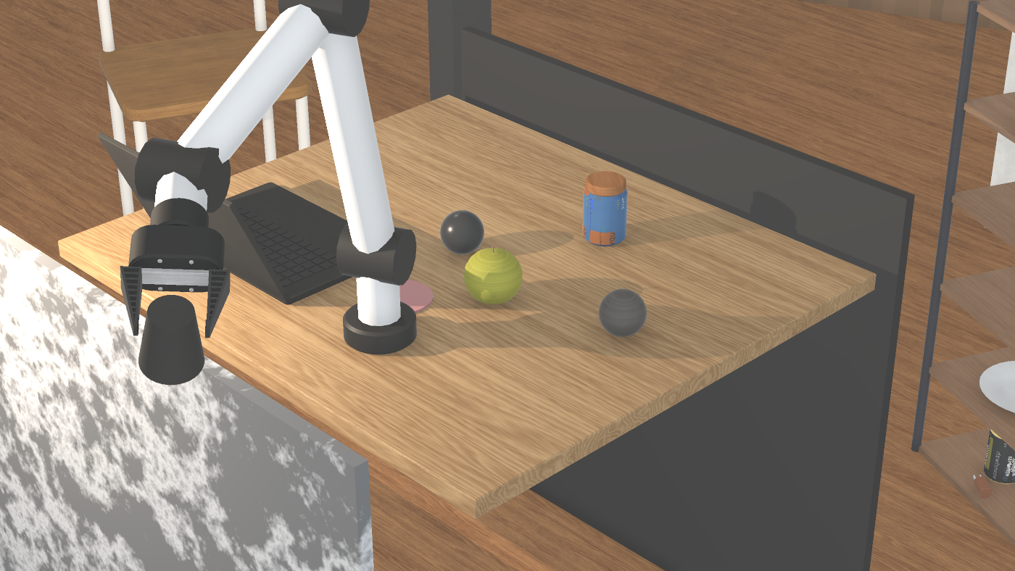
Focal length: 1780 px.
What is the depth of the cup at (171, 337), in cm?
194.0
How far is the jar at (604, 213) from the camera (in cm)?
268.2
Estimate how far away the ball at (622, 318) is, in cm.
244.8
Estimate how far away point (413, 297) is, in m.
2.564
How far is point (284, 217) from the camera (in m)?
2.770
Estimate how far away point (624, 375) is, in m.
2.386
